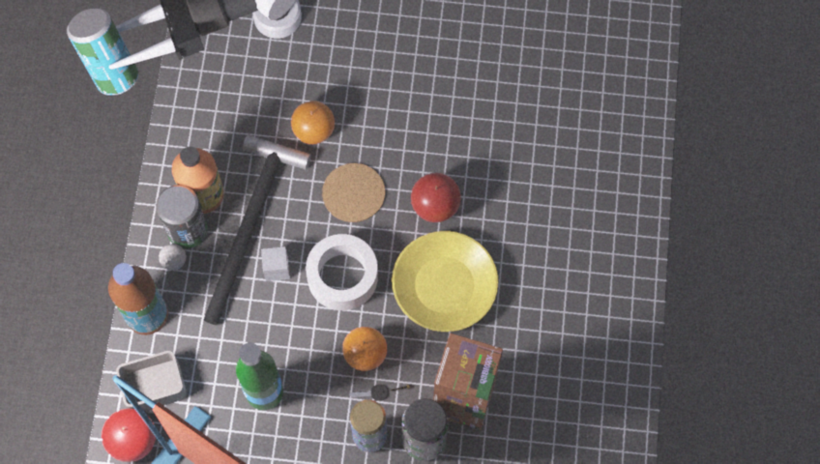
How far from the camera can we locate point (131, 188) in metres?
3.23

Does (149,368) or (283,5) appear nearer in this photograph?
(283,5)

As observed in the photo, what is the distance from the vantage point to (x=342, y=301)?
2307mm

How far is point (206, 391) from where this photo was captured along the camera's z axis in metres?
2.31

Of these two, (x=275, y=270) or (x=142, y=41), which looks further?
(x=142, y=41)

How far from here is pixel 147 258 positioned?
2381mm

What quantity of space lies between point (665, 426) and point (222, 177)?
1157mm

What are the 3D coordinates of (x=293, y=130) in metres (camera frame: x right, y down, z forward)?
(-0.192, -0.166, 2.421)

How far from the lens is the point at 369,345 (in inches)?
89.24

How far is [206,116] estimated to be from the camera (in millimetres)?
2468

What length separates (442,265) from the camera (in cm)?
237.4

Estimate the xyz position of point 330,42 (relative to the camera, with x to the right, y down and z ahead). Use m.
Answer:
(-0.137, -0.325, 2.517)

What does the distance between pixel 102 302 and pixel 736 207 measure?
1389mm

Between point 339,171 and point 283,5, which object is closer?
point 283,5

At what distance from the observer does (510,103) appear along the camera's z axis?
8.129 feet

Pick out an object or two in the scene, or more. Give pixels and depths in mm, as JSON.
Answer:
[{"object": "block", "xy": [275, 264], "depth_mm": 2322}, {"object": "box", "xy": [466, 380], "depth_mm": 2102}]

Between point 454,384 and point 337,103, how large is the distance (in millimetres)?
604

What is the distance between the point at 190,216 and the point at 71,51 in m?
1.22
